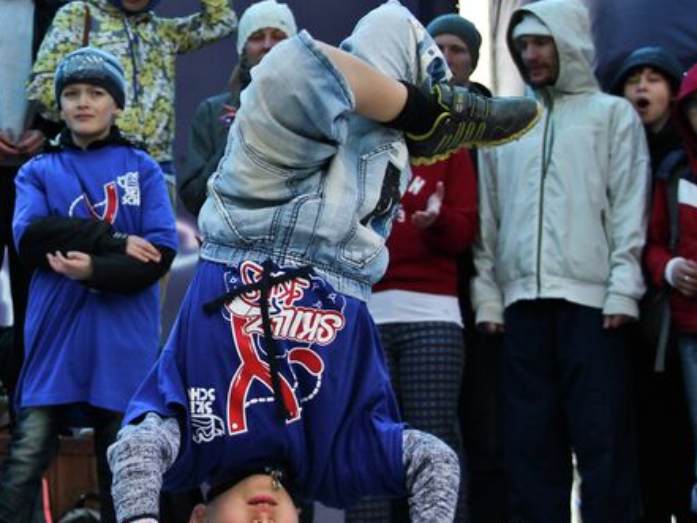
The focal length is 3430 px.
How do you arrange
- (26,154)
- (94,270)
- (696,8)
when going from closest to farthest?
1. (94,270)
2. (26,154)
3. (696,8)

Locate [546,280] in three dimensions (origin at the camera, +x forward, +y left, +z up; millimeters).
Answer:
(12686, -730, -70)

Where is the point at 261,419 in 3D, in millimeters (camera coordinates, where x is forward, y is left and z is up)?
(7628, 193, -352)

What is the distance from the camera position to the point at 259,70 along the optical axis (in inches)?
307

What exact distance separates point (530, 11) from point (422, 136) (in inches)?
201

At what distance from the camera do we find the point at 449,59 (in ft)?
43.6

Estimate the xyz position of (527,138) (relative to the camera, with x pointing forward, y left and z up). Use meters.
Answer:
(13.30, -0.69, 0.48)

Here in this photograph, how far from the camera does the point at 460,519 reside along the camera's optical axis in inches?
482

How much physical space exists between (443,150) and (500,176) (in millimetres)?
4853

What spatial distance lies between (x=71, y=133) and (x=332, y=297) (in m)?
3.13

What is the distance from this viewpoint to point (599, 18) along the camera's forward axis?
14.6 m

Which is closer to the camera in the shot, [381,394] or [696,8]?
[381,394]

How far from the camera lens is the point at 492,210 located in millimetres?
13305

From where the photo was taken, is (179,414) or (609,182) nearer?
(179,414)

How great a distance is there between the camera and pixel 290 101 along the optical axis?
769 cm

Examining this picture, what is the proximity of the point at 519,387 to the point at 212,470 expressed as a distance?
16.8 ft

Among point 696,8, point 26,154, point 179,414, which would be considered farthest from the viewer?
point 696,8

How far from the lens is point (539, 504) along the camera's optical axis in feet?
40.9

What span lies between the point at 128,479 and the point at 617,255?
224 inches

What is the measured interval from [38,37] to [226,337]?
5.40 meters

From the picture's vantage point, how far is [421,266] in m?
12.6

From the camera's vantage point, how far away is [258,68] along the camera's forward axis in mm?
7844

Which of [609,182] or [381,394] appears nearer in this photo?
[381,394]
